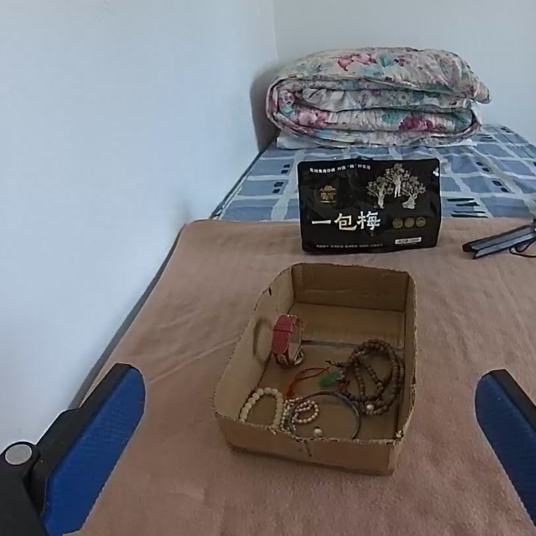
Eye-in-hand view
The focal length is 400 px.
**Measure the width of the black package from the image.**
roughly 14.8 centimeters

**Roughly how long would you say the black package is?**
roughly 23.2 centimeters

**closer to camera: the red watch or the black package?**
the red watch

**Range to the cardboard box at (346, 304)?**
roughly 53.2 centimeters

